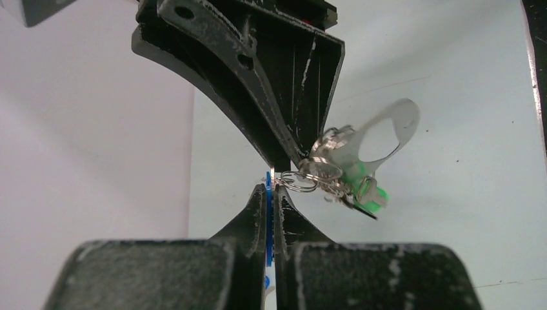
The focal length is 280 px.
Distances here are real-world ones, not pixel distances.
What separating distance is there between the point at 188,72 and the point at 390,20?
367 mm

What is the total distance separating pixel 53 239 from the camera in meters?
0.55

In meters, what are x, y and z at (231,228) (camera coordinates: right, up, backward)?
(-0.014, -0.023, -0.087)

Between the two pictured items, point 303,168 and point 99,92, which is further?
point 99,92

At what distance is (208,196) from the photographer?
0.69 m

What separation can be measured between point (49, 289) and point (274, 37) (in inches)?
26.24

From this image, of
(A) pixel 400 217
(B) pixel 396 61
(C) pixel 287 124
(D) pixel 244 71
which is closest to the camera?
(D) pixel 244 71

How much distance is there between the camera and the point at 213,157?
0.69 metres

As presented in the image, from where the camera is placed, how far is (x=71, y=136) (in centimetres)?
58.6

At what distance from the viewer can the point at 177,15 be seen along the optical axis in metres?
0.12

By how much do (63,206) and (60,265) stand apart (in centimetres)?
11.5

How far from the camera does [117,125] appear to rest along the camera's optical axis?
2.143 ft

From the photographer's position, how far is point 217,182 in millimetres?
671

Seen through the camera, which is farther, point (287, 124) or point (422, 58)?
point (422, 58)

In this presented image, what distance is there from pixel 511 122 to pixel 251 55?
31.9 cm

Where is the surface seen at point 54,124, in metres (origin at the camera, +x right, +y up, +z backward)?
(-0.456, 0.064, -0.567)

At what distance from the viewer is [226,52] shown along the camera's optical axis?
0.13 m

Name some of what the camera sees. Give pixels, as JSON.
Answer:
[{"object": "keyring", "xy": [406, 116]}, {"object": "green-headed key", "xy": [356, 176]}]
